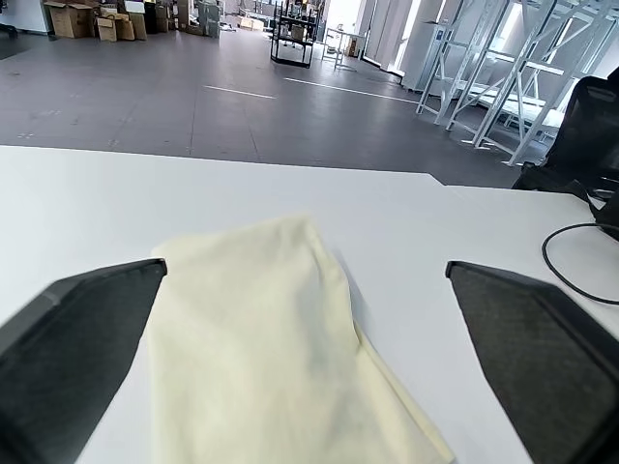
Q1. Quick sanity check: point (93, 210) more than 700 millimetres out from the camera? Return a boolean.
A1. False

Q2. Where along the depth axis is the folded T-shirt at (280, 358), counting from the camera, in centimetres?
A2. 21.0

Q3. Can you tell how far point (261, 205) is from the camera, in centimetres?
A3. 36.2

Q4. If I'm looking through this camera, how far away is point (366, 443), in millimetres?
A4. 176

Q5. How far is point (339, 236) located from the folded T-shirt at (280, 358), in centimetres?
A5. 17.8

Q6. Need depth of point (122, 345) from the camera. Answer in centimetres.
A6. 7.5

